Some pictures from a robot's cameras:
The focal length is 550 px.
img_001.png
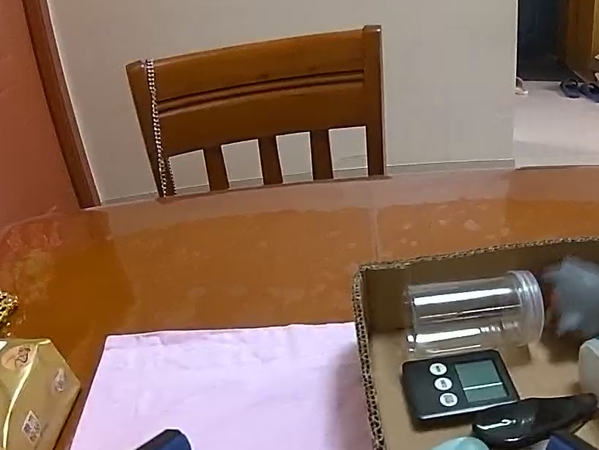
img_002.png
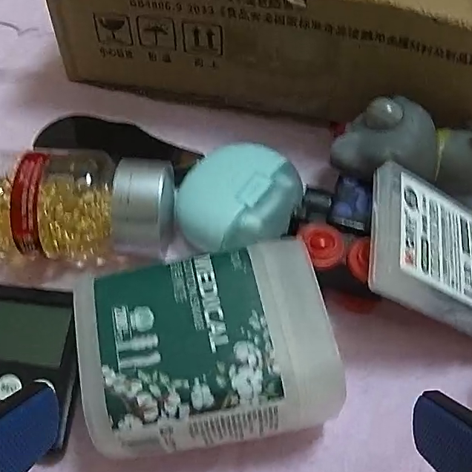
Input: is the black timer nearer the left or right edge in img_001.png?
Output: right
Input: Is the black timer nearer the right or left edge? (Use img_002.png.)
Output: left
